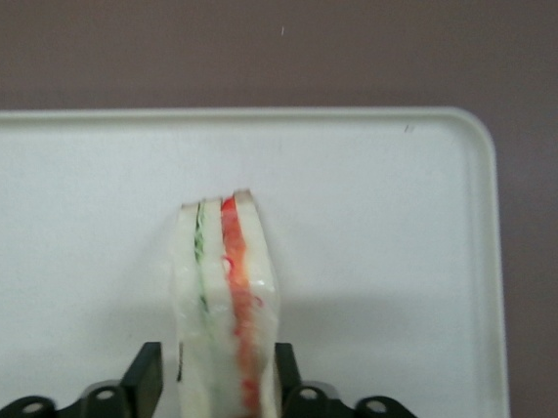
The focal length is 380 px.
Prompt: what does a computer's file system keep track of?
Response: where files are stored and how they're organized

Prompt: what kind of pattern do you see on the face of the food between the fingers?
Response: it has lengthwise stripes, with white layers separated by a thin green band and a thicker red one.

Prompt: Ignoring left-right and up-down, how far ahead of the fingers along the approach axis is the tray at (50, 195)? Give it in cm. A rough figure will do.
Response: 8

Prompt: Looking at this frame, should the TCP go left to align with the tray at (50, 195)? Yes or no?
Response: Yes

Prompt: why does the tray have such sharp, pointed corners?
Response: it doesn't, the visible corner is rounded

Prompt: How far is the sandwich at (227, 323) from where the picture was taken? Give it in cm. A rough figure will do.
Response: 16

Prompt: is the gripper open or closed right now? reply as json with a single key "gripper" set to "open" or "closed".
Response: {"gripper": "open"}

